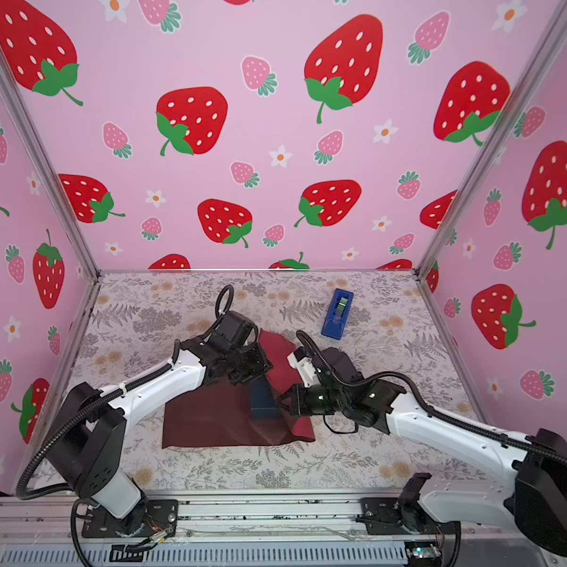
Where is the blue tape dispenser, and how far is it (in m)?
(335, 321), 1.020 m
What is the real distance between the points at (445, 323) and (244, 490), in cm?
85.1
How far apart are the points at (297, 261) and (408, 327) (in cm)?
42.7
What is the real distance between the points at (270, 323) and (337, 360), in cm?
47.4
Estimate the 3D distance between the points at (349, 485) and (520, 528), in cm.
38.6
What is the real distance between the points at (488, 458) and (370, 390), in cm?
19.0
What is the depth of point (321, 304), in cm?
114.9
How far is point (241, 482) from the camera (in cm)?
80.6
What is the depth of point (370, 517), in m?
0.751
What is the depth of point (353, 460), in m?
0.838
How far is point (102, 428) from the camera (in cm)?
43.7
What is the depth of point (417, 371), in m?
0.992
